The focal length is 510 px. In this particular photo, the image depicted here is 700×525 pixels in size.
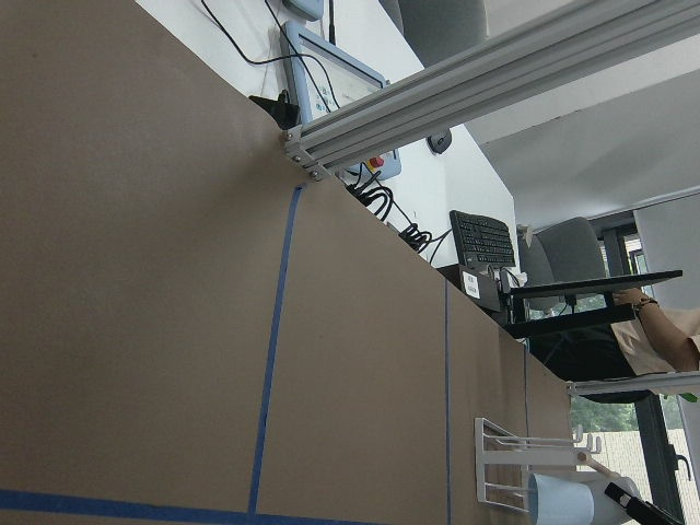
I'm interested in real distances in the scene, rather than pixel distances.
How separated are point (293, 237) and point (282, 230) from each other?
19mm

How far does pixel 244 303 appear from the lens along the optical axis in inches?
18.95

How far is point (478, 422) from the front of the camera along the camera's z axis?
2.845 ft

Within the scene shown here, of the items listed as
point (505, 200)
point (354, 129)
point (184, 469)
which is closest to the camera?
point (184, 469)

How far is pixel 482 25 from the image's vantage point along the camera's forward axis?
1.491 meters

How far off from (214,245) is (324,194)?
20.3cm

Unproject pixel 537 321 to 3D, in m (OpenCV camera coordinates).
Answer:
(0.482, 0.143, 1.311)

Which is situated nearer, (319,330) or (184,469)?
(184,469)

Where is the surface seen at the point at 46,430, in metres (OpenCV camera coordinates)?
(-0.190, 0.103, 0.317)

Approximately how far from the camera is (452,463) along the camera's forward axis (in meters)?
0.767

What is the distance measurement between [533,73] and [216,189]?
0.308 m

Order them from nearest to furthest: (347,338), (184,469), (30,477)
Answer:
(30,477), (184,469), (347,338)

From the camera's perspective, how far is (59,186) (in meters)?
0.358

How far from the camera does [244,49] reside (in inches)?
28.71

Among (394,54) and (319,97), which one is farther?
(394,54)

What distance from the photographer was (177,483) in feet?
1.260

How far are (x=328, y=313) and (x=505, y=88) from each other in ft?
0.988

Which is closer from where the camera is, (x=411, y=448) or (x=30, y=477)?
(x=30, y=477)

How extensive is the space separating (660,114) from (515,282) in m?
1.254

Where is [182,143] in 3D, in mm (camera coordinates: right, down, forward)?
(-152, -110, 459)

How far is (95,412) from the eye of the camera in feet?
1.132

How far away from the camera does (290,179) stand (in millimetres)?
581

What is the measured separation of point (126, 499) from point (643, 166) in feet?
9.101
